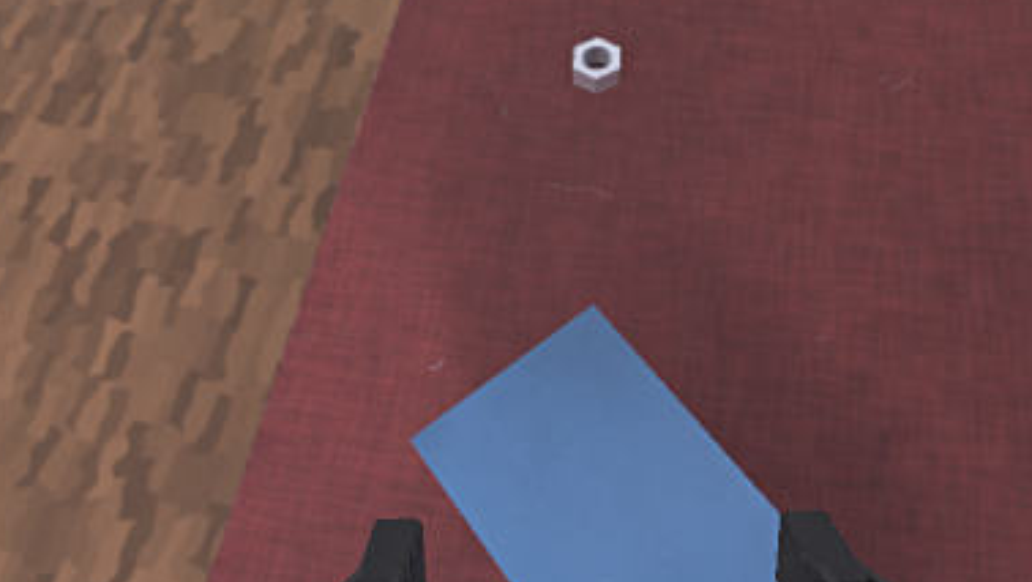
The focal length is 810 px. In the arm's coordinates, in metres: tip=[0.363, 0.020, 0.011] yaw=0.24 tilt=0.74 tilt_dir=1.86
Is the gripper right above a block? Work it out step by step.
Block: pixel (640, 558)
Where the gripper would land, going straight down: (599, 567)
Gap right in the image ≈ 0.010 m
Gap up in the image ≈ 0.002 m
Image right, in the arm's axes = (cos(yaw), sin(yaw)) = (cos(0.24), sin(0.24)) = (0.971, 0.238)
Image up, in the arm's axes = (-sin(yaw), cos(yaw)) = (-0.238, 0.971)
Move = gap right · image right + gap up · image up = 0.010 · (0.971, 0.238) + 0.002 · (-0.238, 0.971) = (0.009, 0.004) m
Target = tip + move = (0.363, 0.020) + (0.009, 0.004) = (0.372, 0.024) m
Length of the move = √(0.009² + 0.004²) = 0.010 m
Lined up (within 0.02 m)? 0.010 < 0.02, so yes
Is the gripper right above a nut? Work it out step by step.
Nut: pixel (596, 56)
Where the gripper would land, going straight down: (599, 567)
Gap right in the image ≈ 0.012 m
Gap up in the image ≈ 0.221 m
Image right, in the arm's axes = (cos(yaw), sin(yaw)) = (cos(0.24), sin(0.24)) = (0.971, 0.238)
Image up, in the arm's axes = (-sin(yaw), cos(yaw)) = (-0.238, 0.971)
Move = gap right · image right + gap up · image up = 0.012 · (0.971, 0.238) + 0.221 · (-0.238, 0.971) = (-0.041, 0.217) m
Target = tip + move = (0.363, 0.020) + (-0.041, 0.217) = (0.322, 0.237) m
Length of the move = √((-0.041)² + 0.217²) = 0.221 m
Lined up (within 0.02 m)? 0.221 ≥ 0.02, so no
